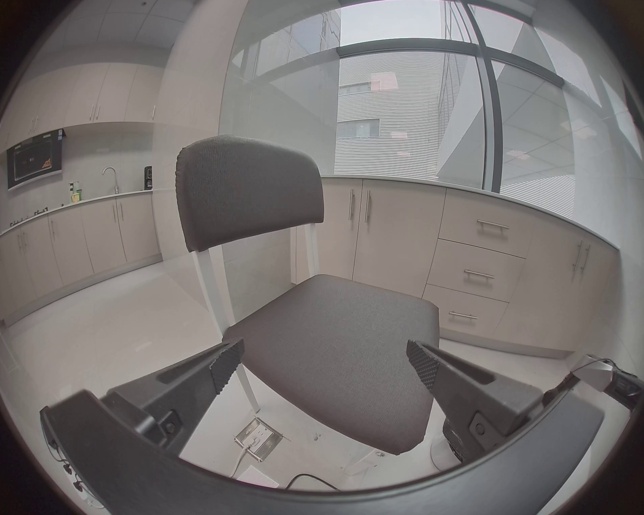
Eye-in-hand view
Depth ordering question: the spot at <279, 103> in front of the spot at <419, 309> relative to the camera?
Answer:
No.
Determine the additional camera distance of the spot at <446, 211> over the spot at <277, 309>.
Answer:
26.0 centimetres.
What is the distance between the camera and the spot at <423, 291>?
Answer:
77.3 centimetres.
